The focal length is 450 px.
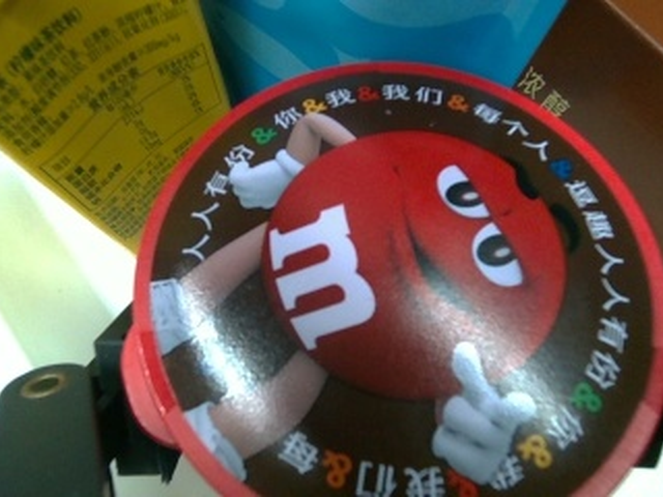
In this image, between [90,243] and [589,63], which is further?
[90,243]

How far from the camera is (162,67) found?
3.23 inches

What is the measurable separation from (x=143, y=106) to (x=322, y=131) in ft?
0.118

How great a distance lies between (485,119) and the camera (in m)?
0.078

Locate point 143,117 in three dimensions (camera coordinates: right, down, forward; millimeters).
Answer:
(-36, -25, 85)

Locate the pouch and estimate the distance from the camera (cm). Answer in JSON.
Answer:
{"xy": [380, 32], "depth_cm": 7.7}

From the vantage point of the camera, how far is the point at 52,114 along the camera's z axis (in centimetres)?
7.2

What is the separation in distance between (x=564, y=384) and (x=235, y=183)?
57 mm

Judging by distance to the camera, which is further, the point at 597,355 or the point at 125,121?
the point at 125,121

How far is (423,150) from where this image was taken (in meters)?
0.076

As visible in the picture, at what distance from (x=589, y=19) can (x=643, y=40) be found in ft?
0.042

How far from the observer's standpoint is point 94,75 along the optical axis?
7.3 centimetres

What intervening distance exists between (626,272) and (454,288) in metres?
0.027

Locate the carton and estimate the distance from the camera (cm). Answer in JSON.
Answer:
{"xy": [100, 114], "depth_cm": 7.9}

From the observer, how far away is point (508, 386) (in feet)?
0.202

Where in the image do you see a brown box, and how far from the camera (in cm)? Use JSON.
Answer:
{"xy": [657, 135], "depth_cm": 10.6}

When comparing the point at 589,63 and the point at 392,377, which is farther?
the point at 589,63

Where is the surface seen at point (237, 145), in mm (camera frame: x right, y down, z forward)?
(-16, -17, 76)

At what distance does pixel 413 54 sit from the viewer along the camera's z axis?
0.258 feet

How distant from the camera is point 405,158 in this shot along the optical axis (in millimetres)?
76
